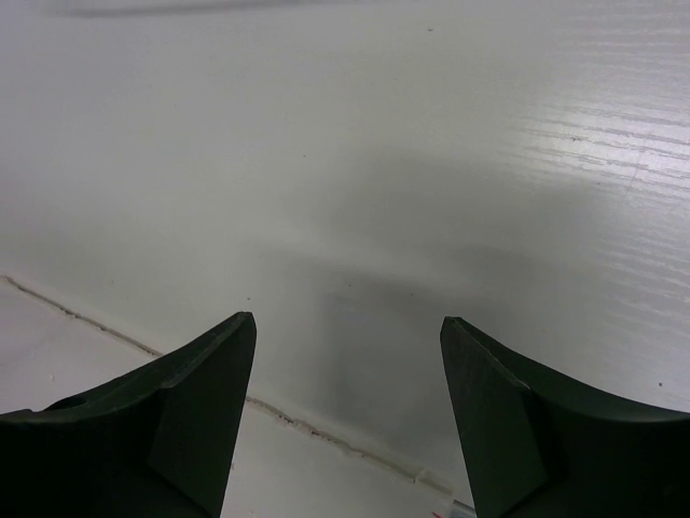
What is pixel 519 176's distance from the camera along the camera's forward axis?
0.16 metres

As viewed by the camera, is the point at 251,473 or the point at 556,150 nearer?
the point at 556,150

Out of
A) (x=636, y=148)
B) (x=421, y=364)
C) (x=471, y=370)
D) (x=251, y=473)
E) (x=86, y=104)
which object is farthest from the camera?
(x=86, y=104)

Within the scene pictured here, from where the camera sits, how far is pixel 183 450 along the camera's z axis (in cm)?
8.7

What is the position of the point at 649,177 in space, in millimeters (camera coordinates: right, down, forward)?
(102, -30, 145)

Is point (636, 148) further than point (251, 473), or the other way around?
point (251, 473)

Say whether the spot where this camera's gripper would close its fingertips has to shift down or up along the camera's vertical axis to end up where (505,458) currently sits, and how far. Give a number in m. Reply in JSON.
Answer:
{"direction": "down", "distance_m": 0.020}

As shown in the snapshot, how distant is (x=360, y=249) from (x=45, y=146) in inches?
9.80

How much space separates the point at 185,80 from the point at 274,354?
0.16 metres

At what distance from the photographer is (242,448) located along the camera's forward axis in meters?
0.24

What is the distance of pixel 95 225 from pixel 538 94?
27.3 centimetres

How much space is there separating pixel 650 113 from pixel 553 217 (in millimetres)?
45

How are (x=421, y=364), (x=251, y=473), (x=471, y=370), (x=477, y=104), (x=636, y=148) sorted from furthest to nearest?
1. (x=251, y=473)
2. (x=421, y=364)
3. (x=477, y=104)
4. (x=636, y=148)
5. (x=471, y=370)

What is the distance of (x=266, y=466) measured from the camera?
0.774 ft

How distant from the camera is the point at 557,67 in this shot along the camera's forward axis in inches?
5.99

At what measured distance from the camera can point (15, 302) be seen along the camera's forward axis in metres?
0.33

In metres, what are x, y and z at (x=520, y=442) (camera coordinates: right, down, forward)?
(0.032, 0.035, 0.081)

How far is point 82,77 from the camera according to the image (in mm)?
264

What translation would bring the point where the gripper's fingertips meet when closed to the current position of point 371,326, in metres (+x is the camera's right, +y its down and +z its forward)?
(0.011, 0.008, 0.051)

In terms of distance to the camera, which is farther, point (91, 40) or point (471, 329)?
point (91, 40)

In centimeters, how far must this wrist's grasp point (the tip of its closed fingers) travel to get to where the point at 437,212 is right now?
6.5

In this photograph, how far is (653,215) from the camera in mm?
146

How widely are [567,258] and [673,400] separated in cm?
6.2

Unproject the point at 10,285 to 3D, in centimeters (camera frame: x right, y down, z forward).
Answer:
(-27.1, 1.7, 33.2)

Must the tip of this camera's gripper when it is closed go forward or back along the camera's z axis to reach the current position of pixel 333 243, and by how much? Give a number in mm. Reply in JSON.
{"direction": "forward", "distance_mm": 54}

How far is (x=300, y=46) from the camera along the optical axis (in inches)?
7.71
